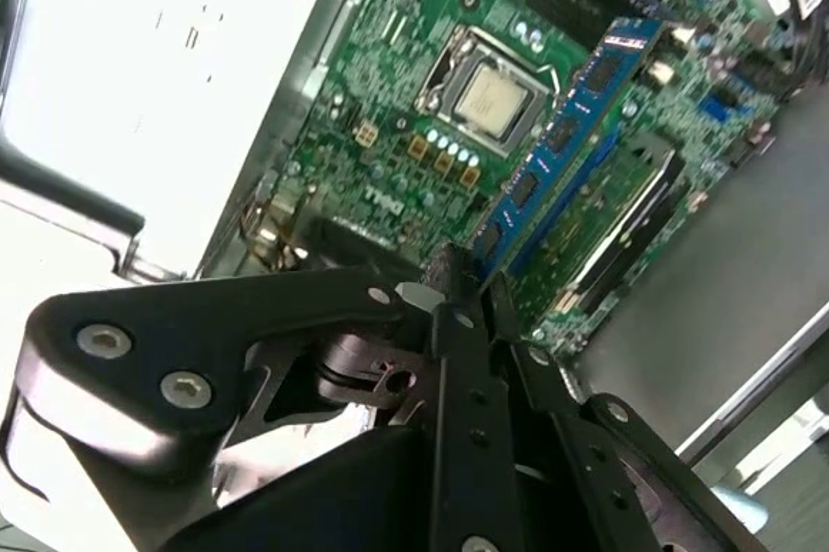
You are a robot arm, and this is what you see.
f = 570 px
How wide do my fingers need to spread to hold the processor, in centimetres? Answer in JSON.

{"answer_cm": 4}

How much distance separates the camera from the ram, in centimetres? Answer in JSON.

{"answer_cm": 15}

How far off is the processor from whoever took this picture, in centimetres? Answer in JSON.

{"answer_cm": 32}

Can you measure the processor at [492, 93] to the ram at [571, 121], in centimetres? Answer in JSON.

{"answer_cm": 19}

